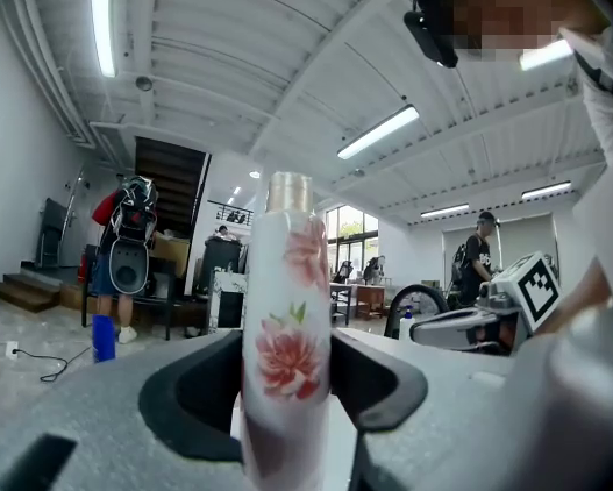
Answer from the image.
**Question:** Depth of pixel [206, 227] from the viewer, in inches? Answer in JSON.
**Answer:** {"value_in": 134.9}

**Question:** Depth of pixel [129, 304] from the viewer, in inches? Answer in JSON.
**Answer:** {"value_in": 42.6}

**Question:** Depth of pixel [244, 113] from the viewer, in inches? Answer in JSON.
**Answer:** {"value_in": 78.8}

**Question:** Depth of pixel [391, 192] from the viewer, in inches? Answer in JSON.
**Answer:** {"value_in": 156.3}

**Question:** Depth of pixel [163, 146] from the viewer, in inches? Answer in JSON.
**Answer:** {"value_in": 86.6}

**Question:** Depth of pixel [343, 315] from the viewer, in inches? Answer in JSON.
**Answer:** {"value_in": 152.3}

